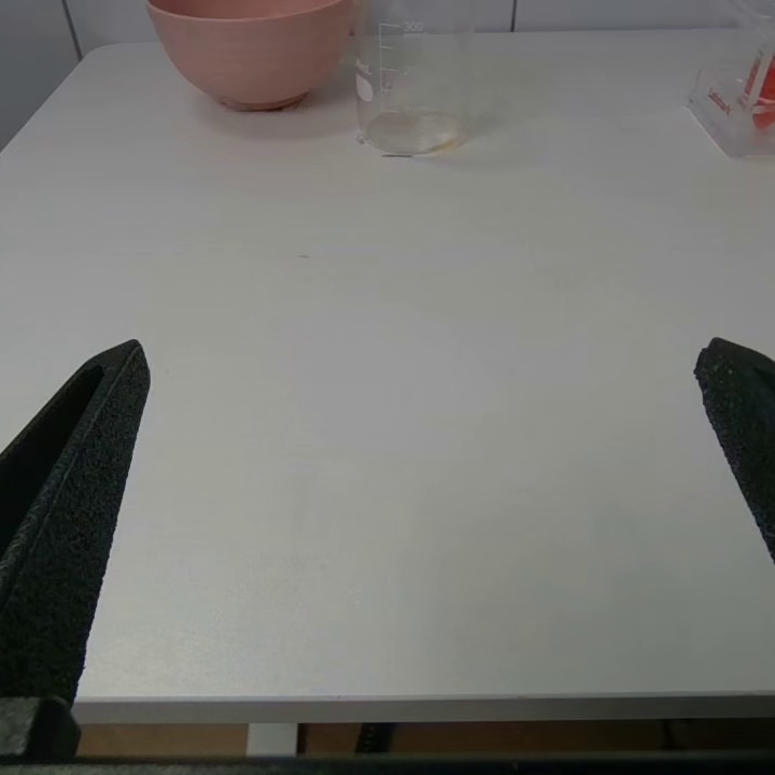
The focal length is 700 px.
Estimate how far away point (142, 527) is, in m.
0.256
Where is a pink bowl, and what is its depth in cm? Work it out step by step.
Pixel: (253, 50)
Endpoints: (169, 55), (340, 55)
Size in pixels = 340 - 169 = 171 px
Actual size ≈ 11.8 cm
Distance = focal length × actual size / size in pixels = 700 × 11.8 / 171 = 48.3 cm
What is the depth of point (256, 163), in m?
0.451
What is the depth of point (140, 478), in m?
0.272
